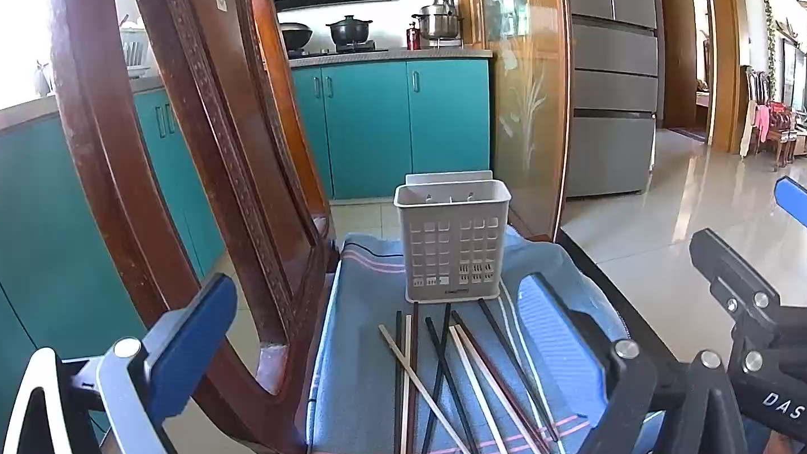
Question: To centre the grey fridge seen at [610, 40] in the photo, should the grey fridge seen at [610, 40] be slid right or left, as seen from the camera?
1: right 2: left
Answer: 2: left

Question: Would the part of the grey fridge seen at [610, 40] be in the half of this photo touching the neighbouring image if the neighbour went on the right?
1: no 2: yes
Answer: 2: yes

